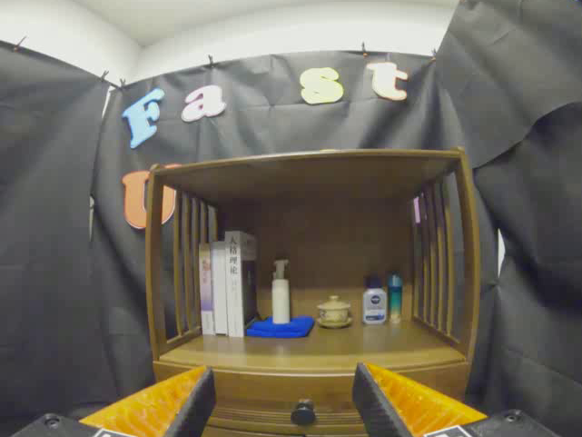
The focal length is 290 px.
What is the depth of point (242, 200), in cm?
74.2
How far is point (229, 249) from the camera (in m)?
0.647
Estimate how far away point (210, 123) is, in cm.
114.7
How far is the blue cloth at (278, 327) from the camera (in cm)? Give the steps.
Physical size: about 14.6 cm
Endpoints: (248, 327), (311, 327)
Apparent size = 311 - 248 = 63 px
Distance = focal length * physical size / apparent size = 290 * 14.6 / 63 = 67.2 cm
